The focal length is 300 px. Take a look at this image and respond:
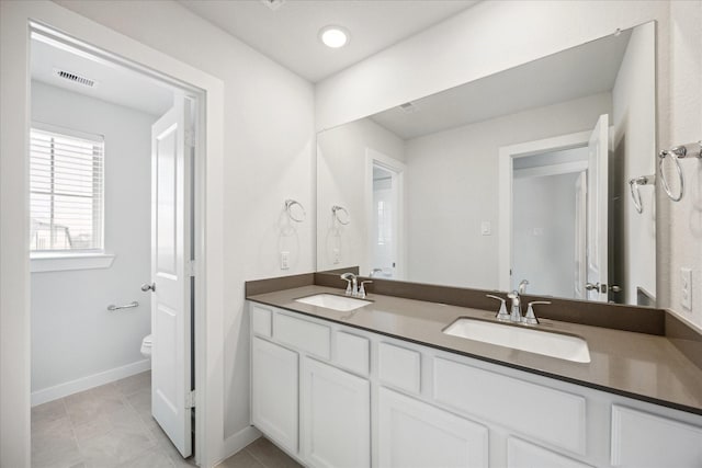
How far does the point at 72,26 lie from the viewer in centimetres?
121

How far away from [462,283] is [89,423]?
2.61m

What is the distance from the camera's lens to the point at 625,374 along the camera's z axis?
0.82 m

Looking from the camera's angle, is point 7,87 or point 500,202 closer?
point 7,87

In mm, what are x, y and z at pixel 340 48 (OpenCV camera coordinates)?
(-67, -1185, 1913)

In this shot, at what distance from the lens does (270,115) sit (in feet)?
6.59

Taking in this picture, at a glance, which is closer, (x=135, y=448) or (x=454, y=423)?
(x=454, y=423)

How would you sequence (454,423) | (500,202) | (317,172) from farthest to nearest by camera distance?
1. (317,172)
2. (500,202)
3. (454,423)

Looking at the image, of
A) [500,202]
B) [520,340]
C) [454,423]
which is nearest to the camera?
[454,423]

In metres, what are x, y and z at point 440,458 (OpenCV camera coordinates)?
(0.32, 0.80, 1.07)

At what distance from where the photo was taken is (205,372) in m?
1.67

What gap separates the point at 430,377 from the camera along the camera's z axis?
3.58 feet

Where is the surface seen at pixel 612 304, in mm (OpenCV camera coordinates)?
(1079, 290, 1234)

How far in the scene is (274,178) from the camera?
2031 mm

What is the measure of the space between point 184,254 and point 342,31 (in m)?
1.58

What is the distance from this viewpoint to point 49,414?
212 centimetres

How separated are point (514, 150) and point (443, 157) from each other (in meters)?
0.38

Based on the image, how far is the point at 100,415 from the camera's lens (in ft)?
6.91

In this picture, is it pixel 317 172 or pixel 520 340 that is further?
pixel 317 172

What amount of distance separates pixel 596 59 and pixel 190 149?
2030 millimetres

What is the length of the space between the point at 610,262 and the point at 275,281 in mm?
1784

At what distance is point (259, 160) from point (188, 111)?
1.54ft

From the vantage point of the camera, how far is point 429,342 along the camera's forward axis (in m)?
1.07
